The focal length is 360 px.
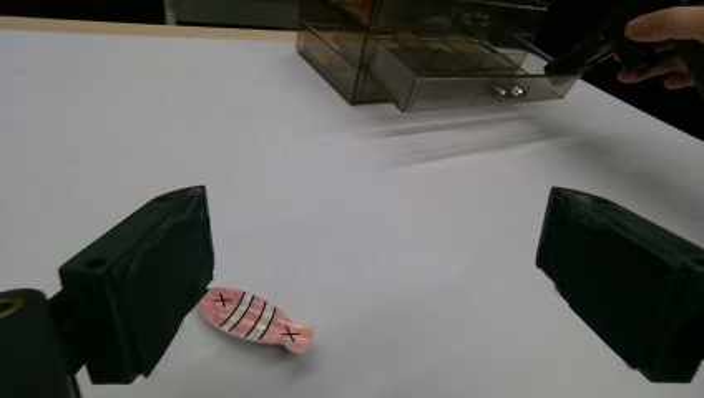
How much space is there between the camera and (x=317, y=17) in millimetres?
361

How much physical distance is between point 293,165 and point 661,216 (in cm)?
32.2

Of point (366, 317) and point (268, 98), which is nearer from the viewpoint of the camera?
point (366, 317)

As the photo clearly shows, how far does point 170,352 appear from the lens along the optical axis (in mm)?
141

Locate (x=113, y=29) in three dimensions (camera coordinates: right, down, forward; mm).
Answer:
(-263, -188, 396)

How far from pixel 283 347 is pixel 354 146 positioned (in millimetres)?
173

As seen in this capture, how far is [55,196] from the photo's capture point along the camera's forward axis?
18.5cm

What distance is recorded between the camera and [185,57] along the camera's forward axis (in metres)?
0.346

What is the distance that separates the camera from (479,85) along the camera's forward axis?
0.992 ft

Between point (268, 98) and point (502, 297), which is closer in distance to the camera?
point (502, 297)

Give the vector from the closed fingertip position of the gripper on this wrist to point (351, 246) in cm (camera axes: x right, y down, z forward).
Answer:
(-1.0, 2.1, 9.3)

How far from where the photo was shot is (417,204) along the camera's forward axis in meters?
0.248

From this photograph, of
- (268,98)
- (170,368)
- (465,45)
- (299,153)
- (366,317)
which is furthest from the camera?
(465,45)

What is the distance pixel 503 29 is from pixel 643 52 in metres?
0.124

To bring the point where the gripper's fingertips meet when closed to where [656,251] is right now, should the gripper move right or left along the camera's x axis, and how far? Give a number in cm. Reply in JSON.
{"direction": "right", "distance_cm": 4.5}

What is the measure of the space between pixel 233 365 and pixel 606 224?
136 mm

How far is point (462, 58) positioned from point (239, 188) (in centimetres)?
27.6

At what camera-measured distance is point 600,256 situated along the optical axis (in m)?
0.077

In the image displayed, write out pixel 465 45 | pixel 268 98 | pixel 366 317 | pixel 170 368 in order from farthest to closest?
pixel 465 45, pixel 268 98, pixel 366 317, pixel 170 368

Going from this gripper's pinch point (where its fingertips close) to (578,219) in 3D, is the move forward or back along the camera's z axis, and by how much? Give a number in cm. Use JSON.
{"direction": "back", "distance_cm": 3.1}

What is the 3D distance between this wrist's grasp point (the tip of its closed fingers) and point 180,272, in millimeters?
60

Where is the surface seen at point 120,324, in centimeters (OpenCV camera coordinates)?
(-4.0, 2.2, 6.2)

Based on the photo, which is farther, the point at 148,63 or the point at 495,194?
the point at 148,63

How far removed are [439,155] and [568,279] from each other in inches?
9.05

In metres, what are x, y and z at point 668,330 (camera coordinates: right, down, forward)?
(0.057, 0.024, 0.064)

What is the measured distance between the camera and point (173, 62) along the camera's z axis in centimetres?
33.2

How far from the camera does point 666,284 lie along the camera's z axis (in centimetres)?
6.3
